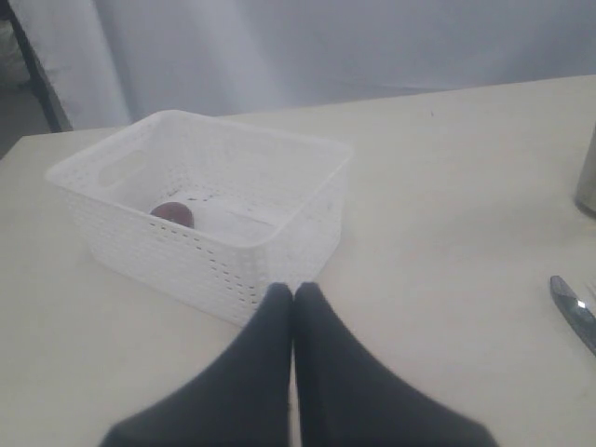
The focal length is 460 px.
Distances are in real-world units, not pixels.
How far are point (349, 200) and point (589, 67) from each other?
0.816 m

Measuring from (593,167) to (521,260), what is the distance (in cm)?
10.4

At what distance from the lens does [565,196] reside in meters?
0.448

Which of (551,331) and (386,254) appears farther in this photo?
(386,254)

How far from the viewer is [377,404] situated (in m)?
0.062

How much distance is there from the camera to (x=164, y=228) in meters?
0.308

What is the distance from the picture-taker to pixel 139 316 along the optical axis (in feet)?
1.191

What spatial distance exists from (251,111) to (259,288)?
696 mm

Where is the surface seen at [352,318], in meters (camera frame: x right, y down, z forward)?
(0.042, 0.086, 0.344)

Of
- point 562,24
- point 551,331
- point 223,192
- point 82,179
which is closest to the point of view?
point 551,331

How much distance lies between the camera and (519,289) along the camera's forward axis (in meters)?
0.356

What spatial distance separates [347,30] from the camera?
895 millimetres

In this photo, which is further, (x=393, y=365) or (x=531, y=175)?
(x=531, y=175)

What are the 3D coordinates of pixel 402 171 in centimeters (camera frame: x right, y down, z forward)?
(11.9, -3.5, 51.1)

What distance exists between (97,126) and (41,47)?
162mm

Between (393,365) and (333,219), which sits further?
(333,219)

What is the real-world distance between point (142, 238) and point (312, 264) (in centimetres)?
13.3

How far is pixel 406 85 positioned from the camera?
97.2cm

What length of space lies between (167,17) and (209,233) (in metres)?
0.546

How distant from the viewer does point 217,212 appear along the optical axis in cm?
47.3

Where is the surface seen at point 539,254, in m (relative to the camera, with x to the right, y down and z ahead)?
(0.202, 0.043, 0.385)

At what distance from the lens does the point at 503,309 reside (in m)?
0.341

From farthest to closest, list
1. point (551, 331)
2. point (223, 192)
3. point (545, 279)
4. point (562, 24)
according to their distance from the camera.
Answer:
point (562, 24) > point (223, 192) > point (545, 279) > point (551, 331)
